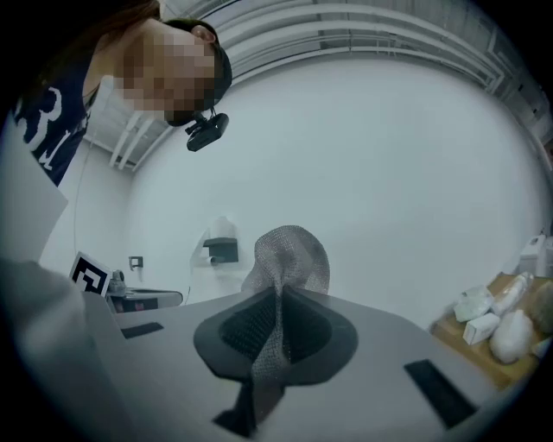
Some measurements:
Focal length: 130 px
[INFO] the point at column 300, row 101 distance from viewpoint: 62 centimetres
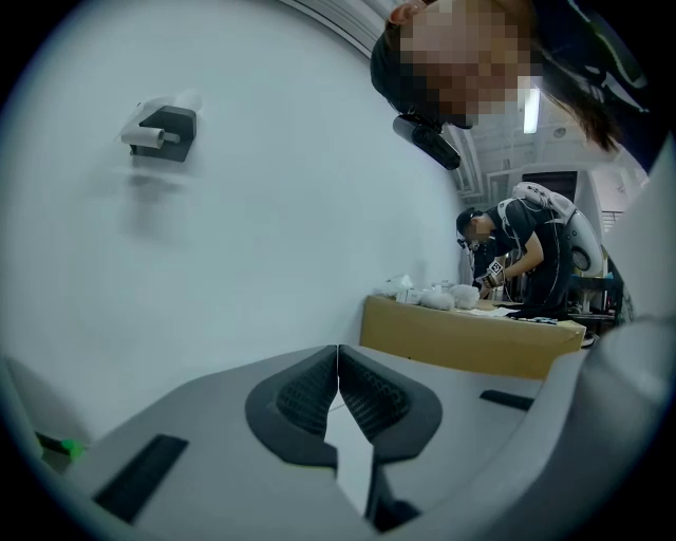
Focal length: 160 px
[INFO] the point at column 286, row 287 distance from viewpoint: 51 centimetres
